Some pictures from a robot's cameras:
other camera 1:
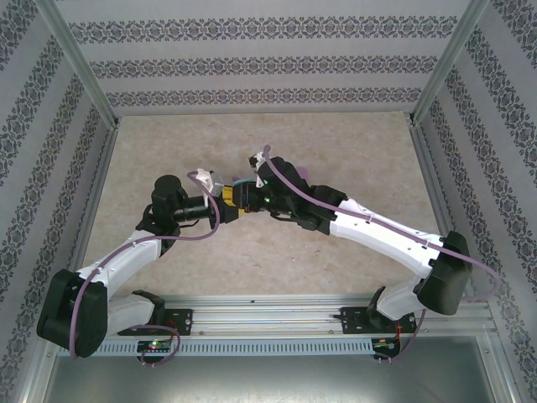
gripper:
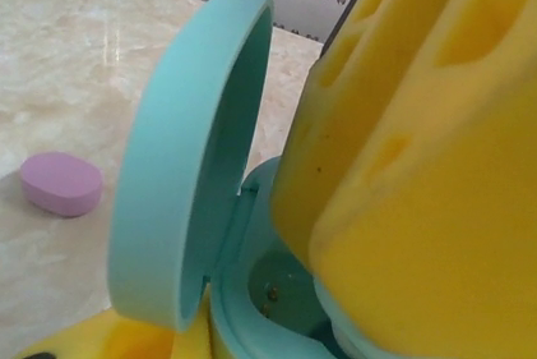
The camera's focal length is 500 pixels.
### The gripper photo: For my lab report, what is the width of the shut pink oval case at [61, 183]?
59 millimeters

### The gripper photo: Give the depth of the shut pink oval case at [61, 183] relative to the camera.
362 millimeters

